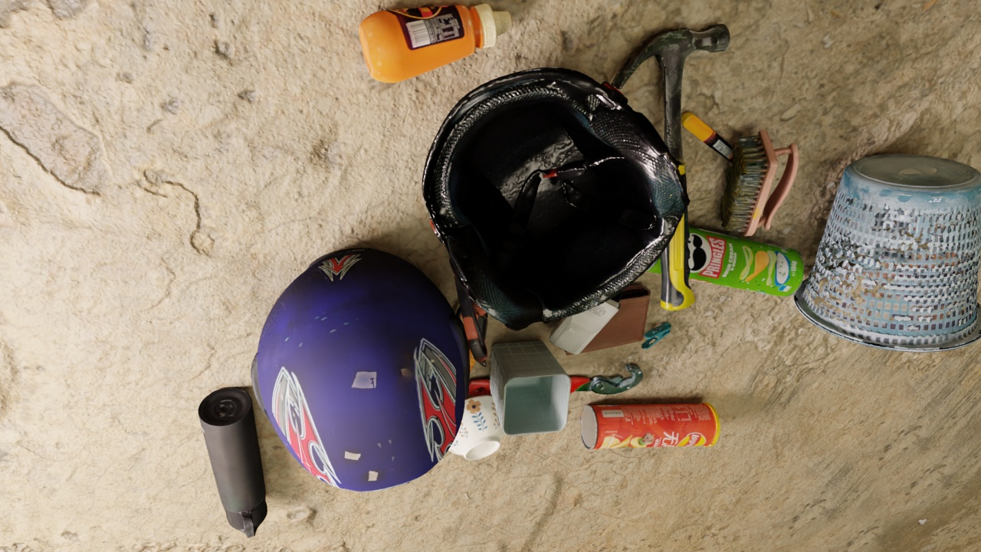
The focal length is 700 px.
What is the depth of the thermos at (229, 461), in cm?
98.5
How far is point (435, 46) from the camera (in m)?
0.652
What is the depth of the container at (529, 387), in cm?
96.4
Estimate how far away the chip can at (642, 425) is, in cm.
112.0
